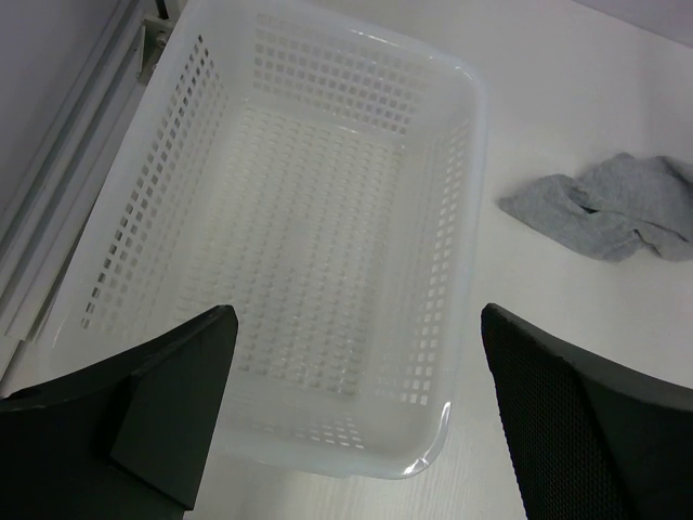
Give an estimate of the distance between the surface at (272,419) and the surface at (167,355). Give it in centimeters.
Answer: 23.3
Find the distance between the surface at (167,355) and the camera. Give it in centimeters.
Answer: 9.9
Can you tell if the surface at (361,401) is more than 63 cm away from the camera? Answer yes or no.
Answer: no
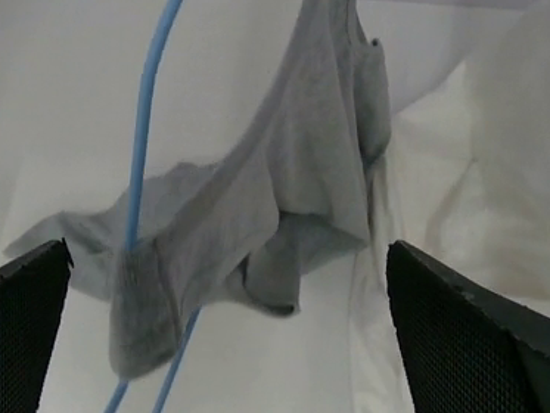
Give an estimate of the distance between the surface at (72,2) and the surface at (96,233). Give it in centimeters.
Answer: 30.3
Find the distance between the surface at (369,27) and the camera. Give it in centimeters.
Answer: 62.0
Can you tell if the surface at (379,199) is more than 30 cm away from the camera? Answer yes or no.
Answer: yes
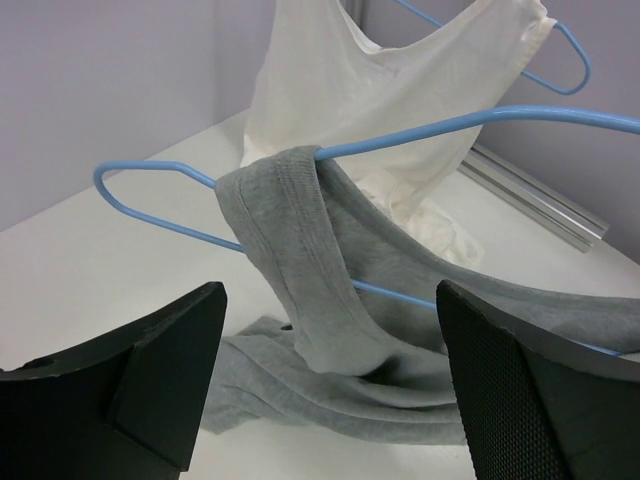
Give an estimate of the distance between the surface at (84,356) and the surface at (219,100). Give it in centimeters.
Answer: 69.4
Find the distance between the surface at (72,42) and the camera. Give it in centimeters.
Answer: 48.5
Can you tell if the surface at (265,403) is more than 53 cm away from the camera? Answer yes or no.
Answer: no
